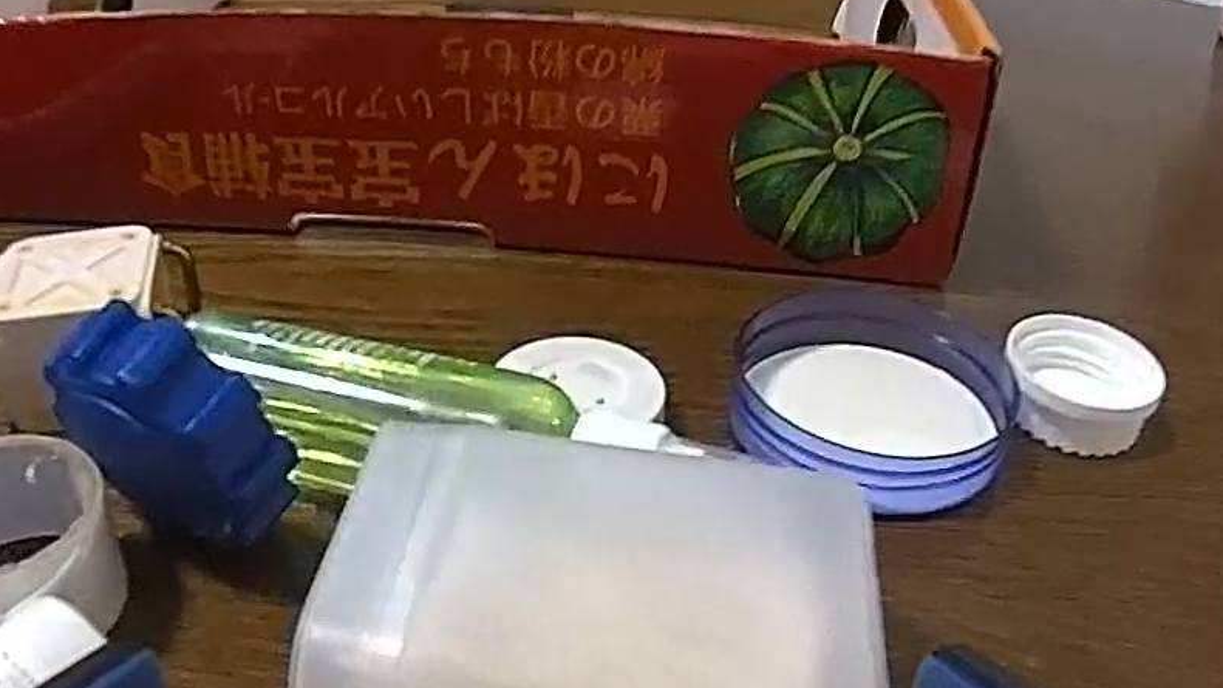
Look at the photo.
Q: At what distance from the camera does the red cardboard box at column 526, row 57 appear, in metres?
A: I'd estimate 0.287 m.
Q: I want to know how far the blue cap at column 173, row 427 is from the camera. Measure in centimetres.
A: I'd say 19.0 cm.
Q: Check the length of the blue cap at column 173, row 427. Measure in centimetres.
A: 5.1 cm.
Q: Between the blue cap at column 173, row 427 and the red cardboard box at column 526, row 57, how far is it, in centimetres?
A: 14.5 cm
